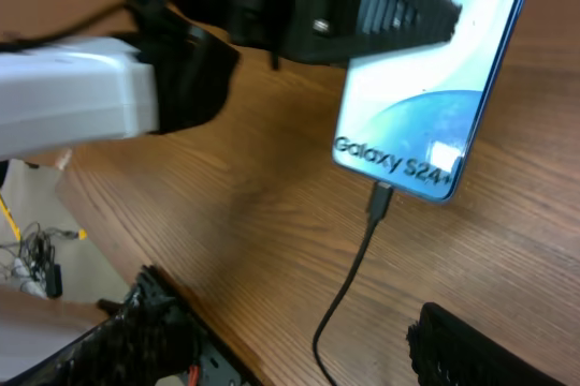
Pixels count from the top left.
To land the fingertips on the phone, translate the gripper 6.2 cm right, 4.6 cm up and 10.7 cm forward.
